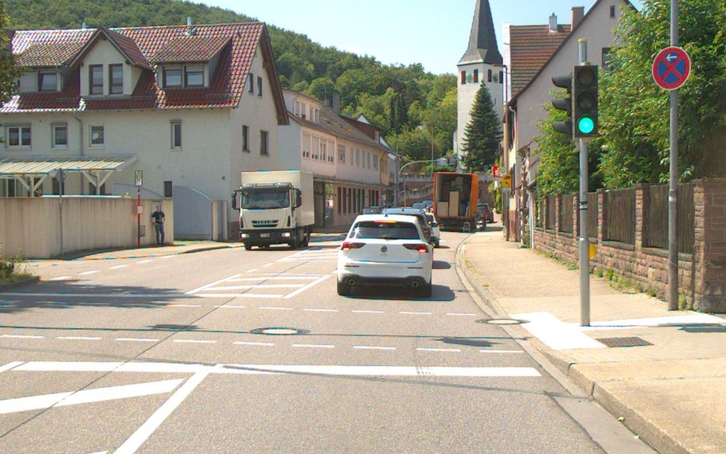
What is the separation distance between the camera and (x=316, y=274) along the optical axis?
22.9 metres

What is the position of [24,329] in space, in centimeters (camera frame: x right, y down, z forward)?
(-424, 122, 1212)

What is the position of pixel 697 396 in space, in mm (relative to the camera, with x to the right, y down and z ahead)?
(2614, 1257, 7441)

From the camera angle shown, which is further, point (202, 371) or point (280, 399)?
point (202, 371)

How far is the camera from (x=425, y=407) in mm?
7574

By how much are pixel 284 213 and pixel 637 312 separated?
84.5ft

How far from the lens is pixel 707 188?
43.3ft

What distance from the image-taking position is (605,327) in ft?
40.1

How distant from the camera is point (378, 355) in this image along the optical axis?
10.1m

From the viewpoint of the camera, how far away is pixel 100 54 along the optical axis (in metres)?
52.7

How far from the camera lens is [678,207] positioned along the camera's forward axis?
15.0m

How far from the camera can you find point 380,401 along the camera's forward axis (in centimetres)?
777

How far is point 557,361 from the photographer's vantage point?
32.3ft

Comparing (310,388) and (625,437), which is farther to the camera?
(310,388)

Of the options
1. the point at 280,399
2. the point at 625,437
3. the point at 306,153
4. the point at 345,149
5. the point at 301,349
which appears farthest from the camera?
the point at 345,149

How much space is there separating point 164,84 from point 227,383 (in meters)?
46.0

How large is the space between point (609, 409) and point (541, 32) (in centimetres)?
6449

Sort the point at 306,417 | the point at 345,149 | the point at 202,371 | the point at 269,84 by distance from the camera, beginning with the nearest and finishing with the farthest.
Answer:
the point at 306,417, the point at 202,371, the point at 269,84, the point at 345,149

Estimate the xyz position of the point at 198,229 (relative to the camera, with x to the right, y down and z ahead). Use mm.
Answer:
(-8483, 97, 49731)

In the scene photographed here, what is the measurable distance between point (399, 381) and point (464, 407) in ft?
4.14

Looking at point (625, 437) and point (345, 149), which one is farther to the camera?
point (345, 149)

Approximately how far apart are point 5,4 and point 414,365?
14.1 meters

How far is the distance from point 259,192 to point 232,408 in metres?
32.6
